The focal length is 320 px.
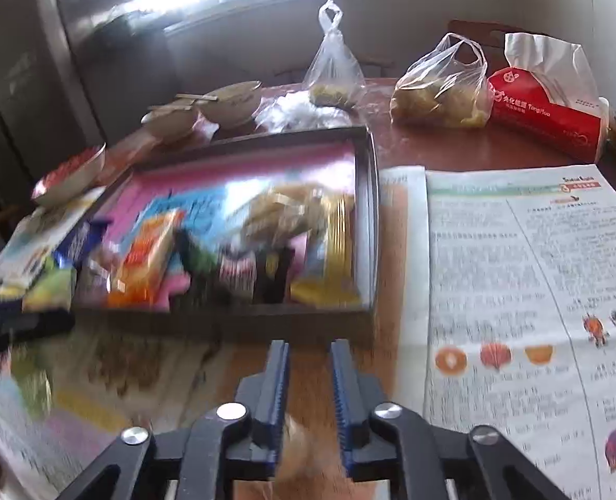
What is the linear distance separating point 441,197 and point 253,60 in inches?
49.11

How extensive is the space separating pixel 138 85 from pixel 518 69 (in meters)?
1.198

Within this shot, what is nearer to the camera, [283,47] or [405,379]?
[405,379]

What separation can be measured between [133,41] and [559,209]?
52.92 inches

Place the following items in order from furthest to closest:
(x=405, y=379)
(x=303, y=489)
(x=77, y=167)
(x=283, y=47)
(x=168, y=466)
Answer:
(x=283, y=47), (x=77, y=167), (x=405, y=379), (x=303, y=489), (x=168, y=466)

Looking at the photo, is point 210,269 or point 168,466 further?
point 210,269

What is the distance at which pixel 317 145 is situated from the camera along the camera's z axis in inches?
12.76

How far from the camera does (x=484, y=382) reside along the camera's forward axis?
0.142 metres

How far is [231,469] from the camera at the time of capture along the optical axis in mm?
63

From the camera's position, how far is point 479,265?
0.202 meters

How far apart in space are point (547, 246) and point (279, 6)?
4.291 feet

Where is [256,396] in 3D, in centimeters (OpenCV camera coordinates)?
(-1.5, 4.2, 8.5)

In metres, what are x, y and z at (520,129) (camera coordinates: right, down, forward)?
(0.283, -0.166, 0.337)

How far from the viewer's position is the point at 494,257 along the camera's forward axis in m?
0.205

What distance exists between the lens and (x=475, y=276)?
0.195 metres

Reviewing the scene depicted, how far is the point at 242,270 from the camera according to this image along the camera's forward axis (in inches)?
6.40

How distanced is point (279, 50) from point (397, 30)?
0.489 metres

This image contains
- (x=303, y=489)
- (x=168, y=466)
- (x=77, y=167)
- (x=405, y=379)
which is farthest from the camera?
(x=77, y=167)

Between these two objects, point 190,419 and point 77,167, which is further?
point 77,167

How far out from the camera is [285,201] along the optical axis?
18.3 cm

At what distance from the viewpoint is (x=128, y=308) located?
0.562ft

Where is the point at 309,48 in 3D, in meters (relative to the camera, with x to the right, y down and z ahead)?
(0.002, -0.829, 1.127)

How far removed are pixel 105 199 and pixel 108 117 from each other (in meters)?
0.790
